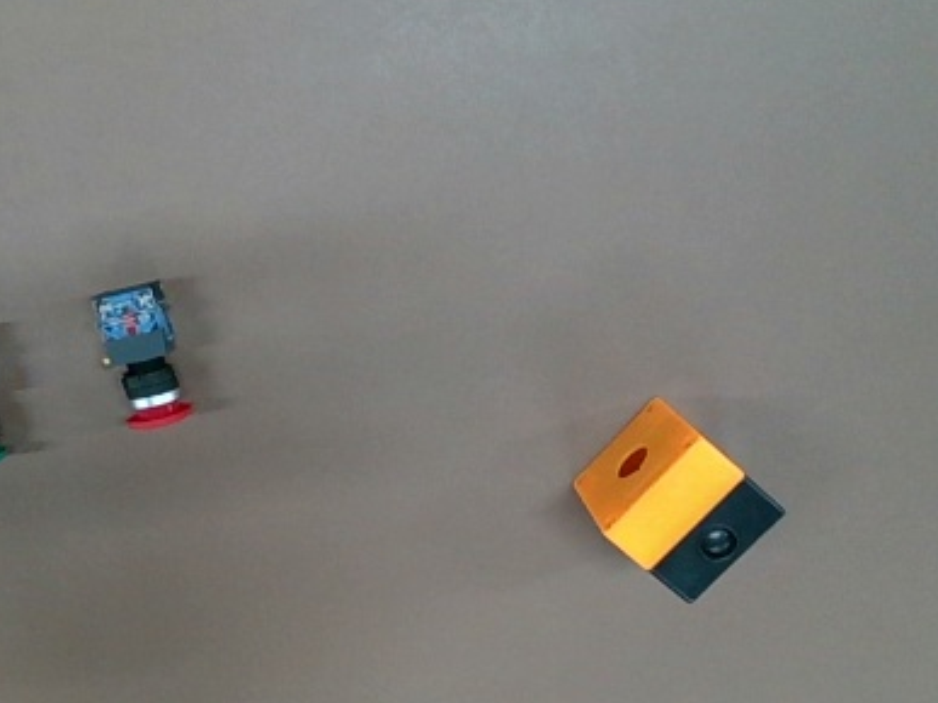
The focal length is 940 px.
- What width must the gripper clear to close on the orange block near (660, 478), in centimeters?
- Just about 7.1 centimeters.
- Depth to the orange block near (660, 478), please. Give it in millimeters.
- I'd say 482 millimeters.
